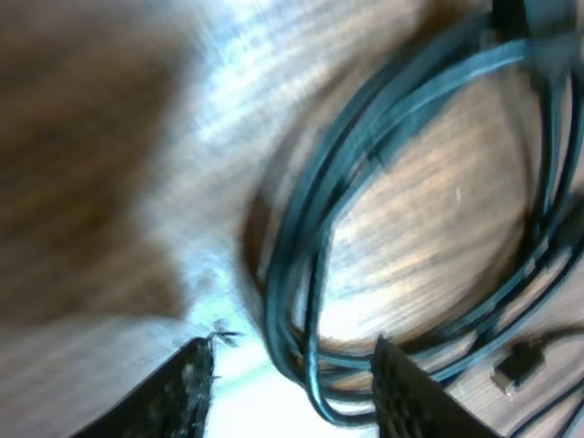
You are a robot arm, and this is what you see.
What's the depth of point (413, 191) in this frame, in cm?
~11.9 centimetres
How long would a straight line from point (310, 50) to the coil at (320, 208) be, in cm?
~3.8 centimetres
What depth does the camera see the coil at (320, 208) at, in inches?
~4.1 inches
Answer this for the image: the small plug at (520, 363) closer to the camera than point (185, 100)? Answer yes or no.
no
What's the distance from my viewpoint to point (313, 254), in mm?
~110 millimetres
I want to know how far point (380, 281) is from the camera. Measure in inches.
~5.0 inches
